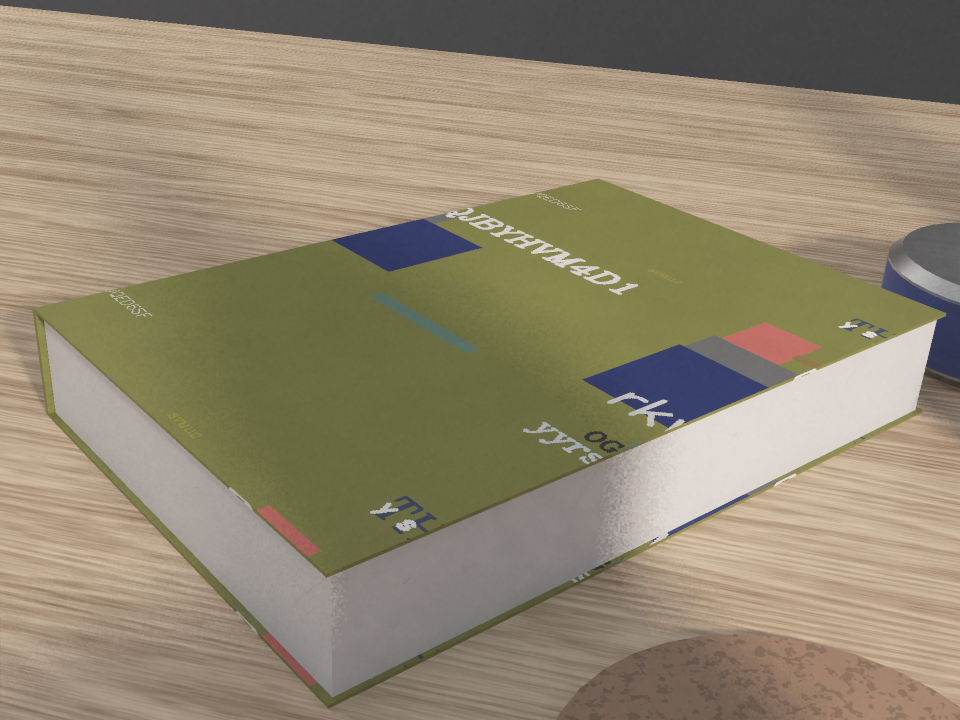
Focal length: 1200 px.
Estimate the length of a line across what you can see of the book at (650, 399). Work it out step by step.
Real size ≈ 24.1 cm
Edge pixels: (144, 516), (932, 335)
Size in the image = √((932 − 144)² + (516 − 335)²) = 809 px
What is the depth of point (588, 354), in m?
0.334
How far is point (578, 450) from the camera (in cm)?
28.7
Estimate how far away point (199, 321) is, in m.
0.341
